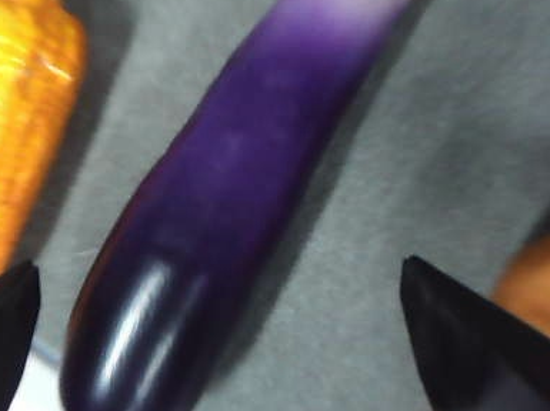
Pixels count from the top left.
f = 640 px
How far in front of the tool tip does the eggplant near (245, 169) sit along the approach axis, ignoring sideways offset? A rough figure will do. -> Around 6 centimeters
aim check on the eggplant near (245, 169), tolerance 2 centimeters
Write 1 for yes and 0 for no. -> 1
